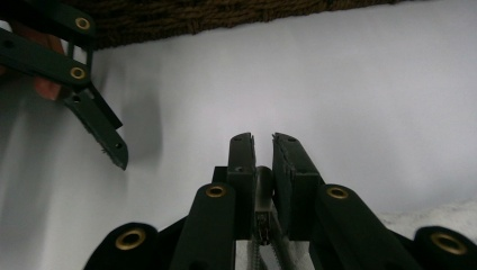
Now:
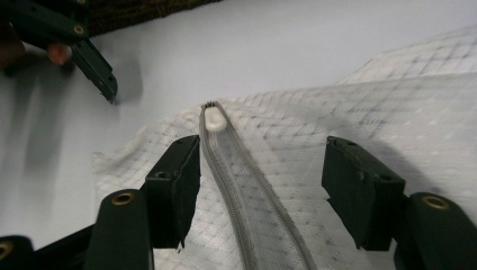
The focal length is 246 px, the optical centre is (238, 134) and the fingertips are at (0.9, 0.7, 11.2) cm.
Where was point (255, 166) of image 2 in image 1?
out of view
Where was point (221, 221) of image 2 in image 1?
out of view
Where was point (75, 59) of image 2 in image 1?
[71, 110]
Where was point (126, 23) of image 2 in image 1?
[145, 37]
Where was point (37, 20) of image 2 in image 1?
[16, 60]
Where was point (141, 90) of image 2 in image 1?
[160, 146]
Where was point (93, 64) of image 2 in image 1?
[96, 127]
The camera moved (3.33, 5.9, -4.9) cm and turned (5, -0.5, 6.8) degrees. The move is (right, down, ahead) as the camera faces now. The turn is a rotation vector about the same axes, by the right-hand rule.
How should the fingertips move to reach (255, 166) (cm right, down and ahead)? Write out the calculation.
Match in image 1: out of view, so can't triangulate
Depth ~ 13.1 cm
Right of the camera = (x - centre x) * depth / focal length = (255 - 238) * 13.1 / 246 = 0.9 cm
Down from the camera = (y - centre y) * depth / focal length = (166 - 134) * 13.1 / 246 = 1.7 cm
Offset = (right, down, depth) - fingertips = (0.9, 1.7, 13.1) - (0.9, 0.7, 11.2) = (0.0, 1.0, 1.9) cm
If I closed now, would that point be between the fingertips? maybe
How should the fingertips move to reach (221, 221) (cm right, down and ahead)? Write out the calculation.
Match in image 1: out of view, so can't triangulate
Depth ~ 11.2 cm
Right of the camera = (x - centre x) * depth / focal length = (221 - 238) * 11.2 / 246 = -0.8 cm
Down from the camera = (y - centre y) * depth / focal length = (221 - 134) * 11.2 / 246 = 4.0 cm
Offset = (right, down, depth) - fingertips = (-0.8, 4.0, 11.2) - (0.9, 0.7, 11.2) = (-1.7, 3.3, 0.0) cm
If I closed now, would that point be between the fingertips? no
